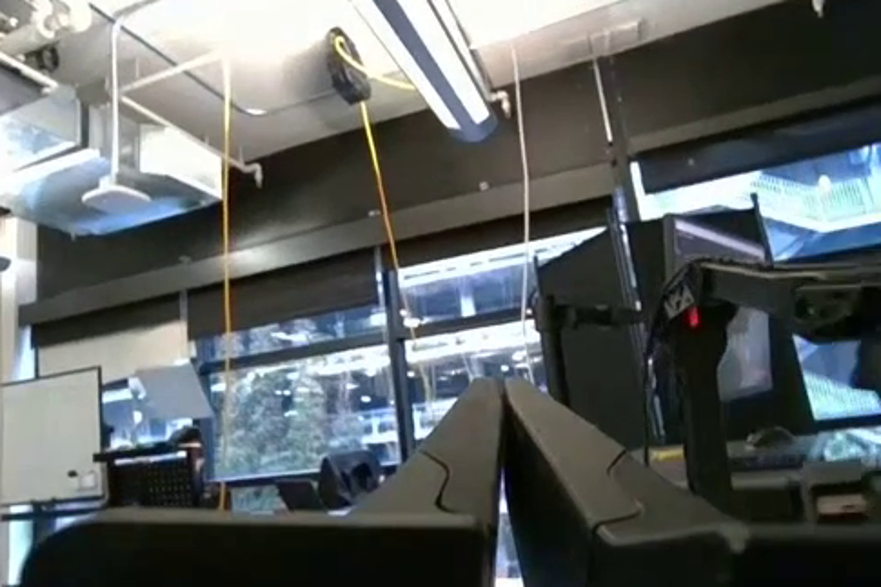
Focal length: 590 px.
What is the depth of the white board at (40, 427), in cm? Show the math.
Physical size ≈ 80.4 cm
Edge pixels: (36, 381), (48, 500)
Apparent size = √((48 − 36)² + (500 − 381)²) = 120 px
Depth = focal length × physical size / apparent size = 590 × 80.4 / 120 = 395.3 cm
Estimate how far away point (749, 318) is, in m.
1.358
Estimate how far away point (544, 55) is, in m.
3.333
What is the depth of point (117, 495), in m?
2.434
